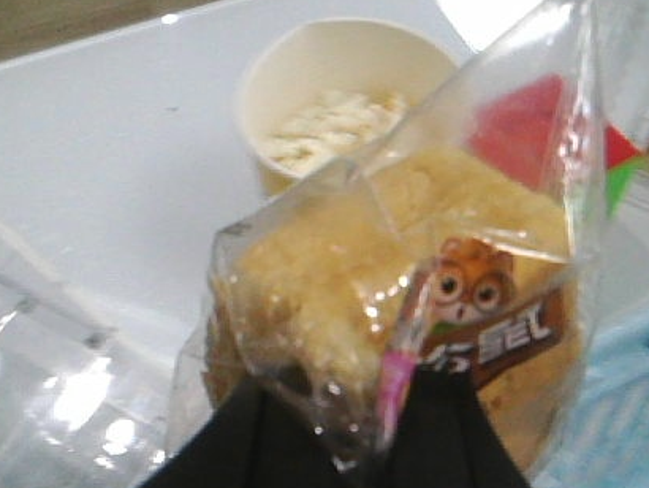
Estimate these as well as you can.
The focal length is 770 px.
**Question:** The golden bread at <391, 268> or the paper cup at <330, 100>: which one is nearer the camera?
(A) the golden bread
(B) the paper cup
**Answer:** A

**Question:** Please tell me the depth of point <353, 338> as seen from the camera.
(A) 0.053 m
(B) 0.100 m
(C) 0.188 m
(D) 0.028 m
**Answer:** B

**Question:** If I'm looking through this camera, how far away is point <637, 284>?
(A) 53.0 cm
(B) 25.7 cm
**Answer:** A

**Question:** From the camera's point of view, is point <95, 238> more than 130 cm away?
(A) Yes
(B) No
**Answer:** B

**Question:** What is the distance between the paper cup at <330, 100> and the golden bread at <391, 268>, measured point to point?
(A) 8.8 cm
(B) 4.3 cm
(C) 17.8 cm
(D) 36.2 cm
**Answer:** D

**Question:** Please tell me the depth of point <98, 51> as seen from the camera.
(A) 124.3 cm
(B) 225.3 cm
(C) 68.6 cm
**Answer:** C

